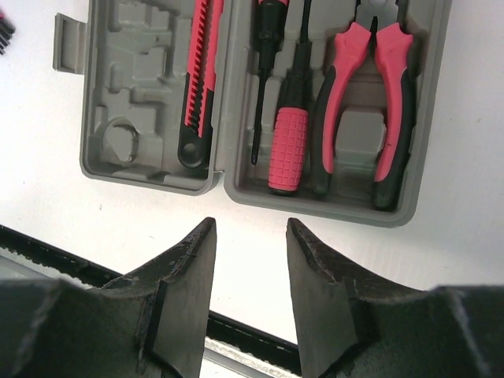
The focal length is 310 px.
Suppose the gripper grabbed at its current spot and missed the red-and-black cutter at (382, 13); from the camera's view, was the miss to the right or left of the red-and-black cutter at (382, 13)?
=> left
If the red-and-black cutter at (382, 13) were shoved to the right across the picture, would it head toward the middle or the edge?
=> the edge
